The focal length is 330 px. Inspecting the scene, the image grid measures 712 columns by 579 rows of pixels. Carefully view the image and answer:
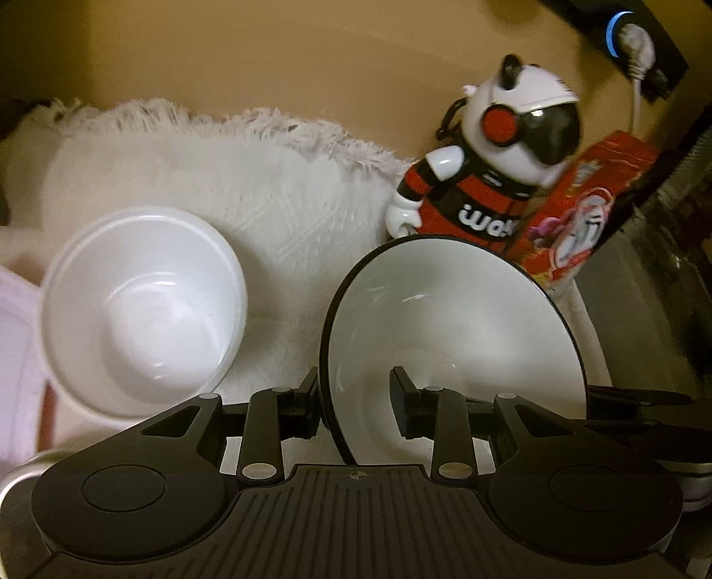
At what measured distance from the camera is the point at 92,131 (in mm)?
197

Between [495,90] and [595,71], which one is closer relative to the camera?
[495,90]

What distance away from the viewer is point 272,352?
0.840 ft

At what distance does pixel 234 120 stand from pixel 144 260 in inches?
5.63

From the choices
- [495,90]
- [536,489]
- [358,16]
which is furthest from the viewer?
[358,16]

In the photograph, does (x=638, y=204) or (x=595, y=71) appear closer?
(x=595, y=71)

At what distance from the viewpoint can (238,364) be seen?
242mm

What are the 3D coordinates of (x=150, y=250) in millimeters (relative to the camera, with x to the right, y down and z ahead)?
(-156, -32, 216)

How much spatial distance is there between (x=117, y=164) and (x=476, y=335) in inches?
11.97

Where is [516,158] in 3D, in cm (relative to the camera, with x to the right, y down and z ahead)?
(10.5, -9.0, 19.0)

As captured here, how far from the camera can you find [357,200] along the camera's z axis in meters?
0.319

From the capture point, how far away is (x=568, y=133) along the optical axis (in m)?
0.170

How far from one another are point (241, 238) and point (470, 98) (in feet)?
0.696

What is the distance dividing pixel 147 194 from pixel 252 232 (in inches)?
3.87

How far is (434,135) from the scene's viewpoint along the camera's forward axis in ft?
0.985

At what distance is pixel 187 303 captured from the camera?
24.8cm

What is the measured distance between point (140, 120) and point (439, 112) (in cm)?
27.5

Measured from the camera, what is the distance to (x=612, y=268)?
13.09 inches

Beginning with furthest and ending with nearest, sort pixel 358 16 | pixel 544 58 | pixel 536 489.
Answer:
1. pixel 544 58
2. pixel 358 16
3. pixel 536 489

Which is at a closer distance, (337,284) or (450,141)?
(450,141)

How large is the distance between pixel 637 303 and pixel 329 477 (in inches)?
16.36

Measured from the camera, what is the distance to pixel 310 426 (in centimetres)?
9.8

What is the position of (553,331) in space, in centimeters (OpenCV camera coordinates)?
(10.7, 2.1, 16.0)
